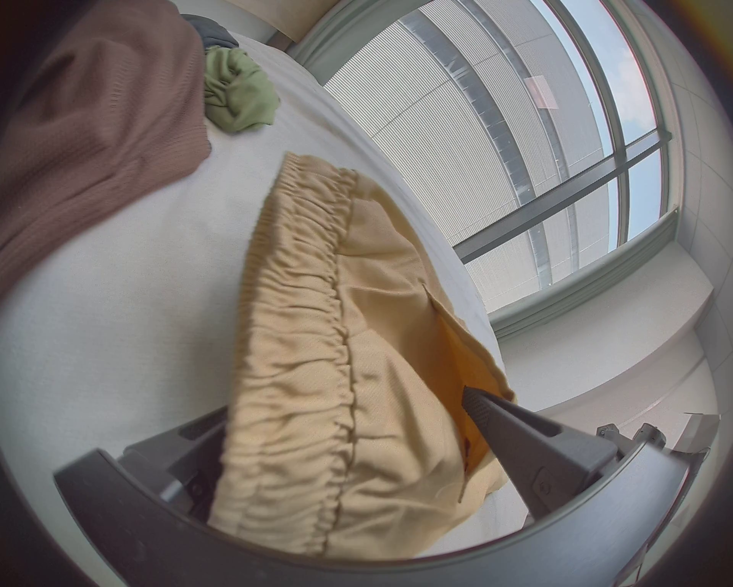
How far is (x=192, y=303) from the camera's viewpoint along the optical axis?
6.8 cm

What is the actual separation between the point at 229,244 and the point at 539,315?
2.173 m

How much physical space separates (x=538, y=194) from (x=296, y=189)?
1.682m

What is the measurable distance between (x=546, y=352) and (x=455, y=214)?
1.517m

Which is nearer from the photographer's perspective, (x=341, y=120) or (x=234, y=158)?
(x=234, y=158)

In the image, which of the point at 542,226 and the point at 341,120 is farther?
the point at 542,226

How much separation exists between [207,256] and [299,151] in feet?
0.604

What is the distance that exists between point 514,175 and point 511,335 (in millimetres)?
1462

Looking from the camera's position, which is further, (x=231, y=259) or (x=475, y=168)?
(x=475, y=168)

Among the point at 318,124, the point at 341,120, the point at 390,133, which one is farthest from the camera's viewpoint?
the point at 390,133

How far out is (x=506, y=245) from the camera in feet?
3.983

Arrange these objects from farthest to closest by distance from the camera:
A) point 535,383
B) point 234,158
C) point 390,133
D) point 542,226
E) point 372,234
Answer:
point 535,383 > point 542,226 > point 390,133 > point 234,158 > point 372,234

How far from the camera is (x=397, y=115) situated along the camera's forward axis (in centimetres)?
81.1

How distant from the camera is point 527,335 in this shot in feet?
5.226

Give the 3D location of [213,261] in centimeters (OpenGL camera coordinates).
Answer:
(-7.5, 1.6, -8.2)

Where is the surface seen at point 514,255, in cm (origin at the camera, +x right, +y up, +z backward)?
(110.5, 28.6, -125.7)

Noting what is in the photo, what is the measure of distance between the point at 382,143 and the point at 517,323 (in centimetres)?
183.7

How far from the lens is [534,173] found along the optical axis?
92.3 centimetres

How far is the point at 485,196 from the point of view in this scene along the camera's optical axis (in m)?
1.093

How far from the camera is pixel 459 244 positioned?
4.418 ft

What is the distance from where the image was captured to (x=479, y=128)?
2.644ft

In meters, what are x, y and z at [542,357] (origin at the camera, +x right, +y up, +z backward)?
(1.617, -0.588, -1.398)

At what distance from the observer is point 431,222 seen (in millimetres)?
835
